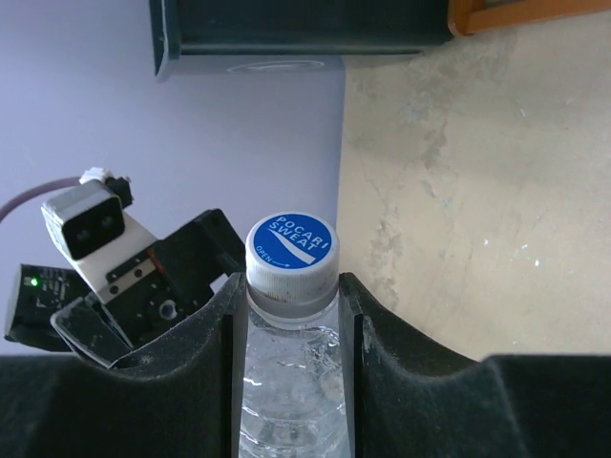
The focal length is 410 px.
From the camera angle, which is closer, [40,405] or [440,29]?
[40,405]

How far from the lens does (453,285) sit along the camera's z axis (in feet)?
1.827

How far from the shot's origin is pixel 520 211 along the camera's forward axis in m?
0.445

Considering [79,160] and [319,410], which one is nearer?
[319,410]

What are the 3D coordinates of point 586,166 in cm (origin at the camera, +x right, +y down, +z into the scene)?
(25.3, -5.6, 37.3)

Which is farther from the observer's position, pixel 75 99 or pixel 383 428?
pixel 75 99

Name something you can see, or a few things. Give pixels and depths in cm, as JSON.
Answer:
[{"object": "blue-and-white cap", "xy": [291, 243], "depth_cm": 12.6}]

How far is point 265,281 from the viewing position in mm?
121

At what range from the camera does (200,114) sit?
751 mm

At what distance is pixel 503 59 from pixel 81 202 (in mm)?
435

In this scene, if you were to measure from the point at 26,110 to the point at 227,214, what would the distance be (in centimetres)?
38.2

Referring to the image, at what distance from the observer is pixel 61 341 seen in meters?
0.319

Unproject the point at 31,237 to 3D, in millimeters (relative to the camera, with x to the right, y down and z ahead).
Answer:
(-495, 15, 728)

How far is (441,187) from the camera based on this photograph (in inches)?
22.18

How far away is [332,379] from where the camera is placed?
14.0 centimetres

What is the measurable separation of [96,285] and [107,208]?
2.17 inches

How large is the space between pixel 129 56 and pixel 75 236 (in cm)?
53.3

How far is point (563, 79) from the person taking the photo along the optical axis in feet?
1.265
